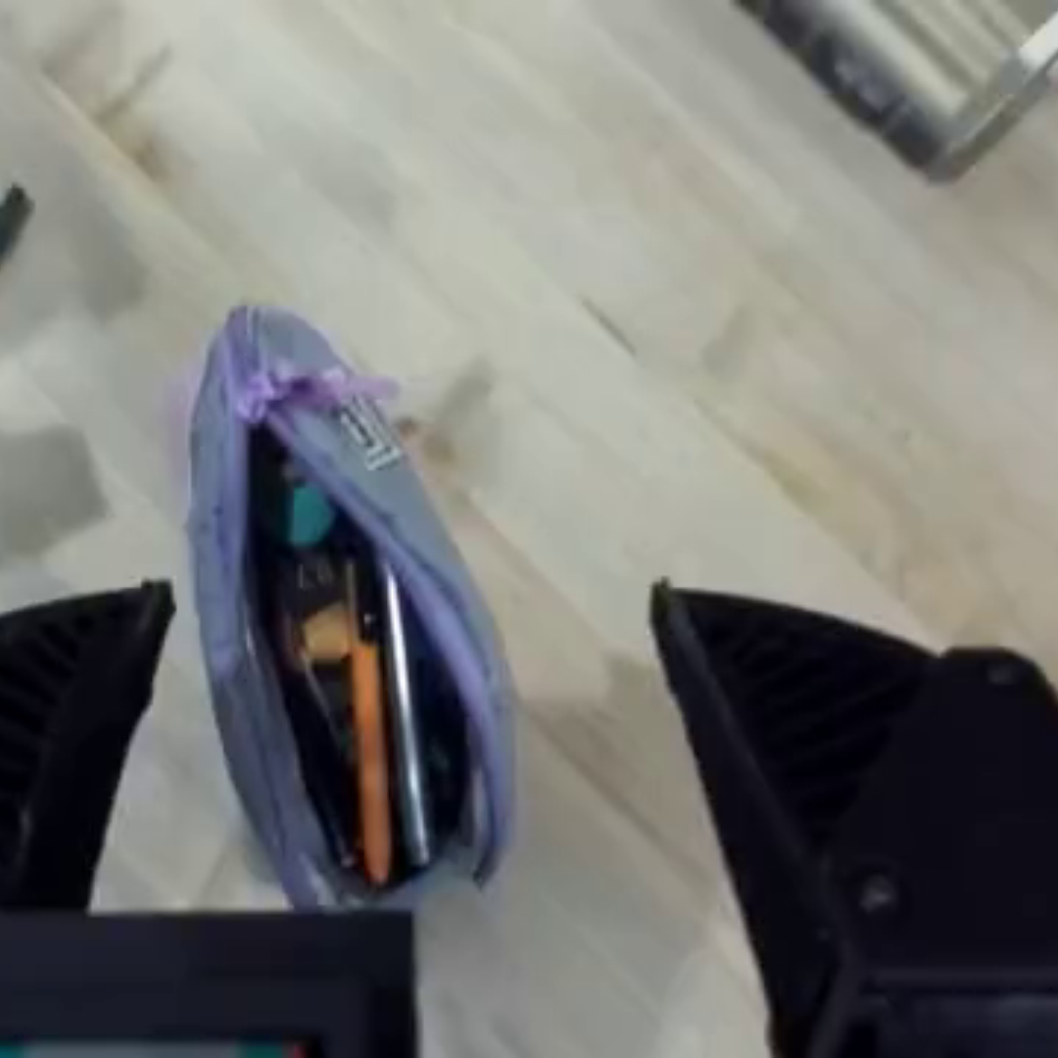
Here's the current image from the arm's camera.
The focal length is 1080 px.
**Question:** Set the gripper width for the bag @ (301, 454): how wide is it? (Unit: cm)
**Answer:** 8.6 centimeters

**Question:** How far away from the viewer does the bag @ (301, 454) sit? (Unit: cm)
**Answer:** 34.6 centimeters

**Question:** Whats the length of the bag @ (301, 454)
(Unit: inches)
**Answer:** 8.7 inches

